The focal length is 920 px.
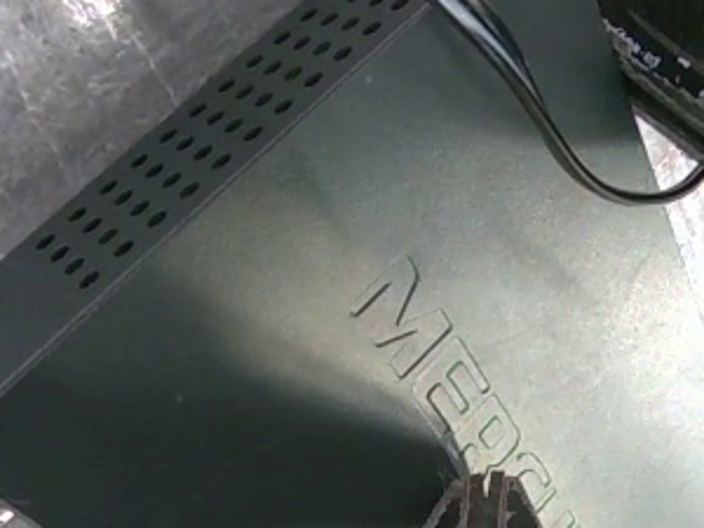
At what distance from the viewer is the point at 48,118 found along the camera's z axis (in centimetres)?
12.1

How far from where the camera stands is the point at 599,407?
0.527 feet

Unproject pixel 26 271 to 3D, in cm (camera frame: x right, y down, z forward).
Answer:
(-3.8, 0.1, 11.5)

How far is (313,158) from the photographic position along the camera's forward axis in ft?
0.369

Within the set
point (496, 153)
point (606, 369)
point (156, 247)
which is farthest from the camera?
point (606, 369)

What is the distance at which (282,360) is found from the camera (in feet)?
0.389

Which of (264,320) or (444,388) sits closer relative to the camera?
(264,320)

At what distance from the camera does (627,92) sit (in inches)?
5.44

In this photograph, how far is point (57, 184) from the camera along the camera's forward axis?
123mm

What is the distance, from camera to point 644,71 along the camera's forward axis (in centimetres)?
13.4

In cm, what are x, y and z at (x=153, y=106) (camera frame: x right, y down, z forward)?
(-2.5, -2.0, 12.7)

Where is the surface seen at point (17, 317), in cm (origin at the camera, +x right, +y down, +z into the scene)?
(-3.7, 0.6, 10.8)

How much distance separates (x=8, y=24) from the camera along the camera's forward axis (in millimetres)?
115

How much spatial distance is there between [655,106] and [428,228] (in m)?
0.041

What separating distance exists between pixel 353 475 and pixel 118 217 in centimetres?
4.7

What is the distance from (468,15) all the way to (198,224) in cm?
4.1

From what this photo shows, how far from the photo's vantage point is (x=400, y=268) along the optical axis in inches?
4.91

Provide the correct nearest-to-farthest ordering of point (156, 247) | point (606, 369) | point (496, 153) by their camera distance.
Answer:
point (156, 247), point (496, 153), point (606, 369)

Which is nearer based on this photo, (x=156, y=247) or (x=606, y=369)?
(x=156, y=247)

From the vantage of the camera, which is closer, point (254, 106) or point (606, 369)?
point (254, 106)

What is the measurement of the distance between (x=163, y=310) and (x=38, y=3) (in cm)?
3.9

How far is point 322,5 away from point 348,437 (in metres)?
0.058

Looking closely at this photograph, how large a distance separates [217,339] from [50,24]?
4.2 cm
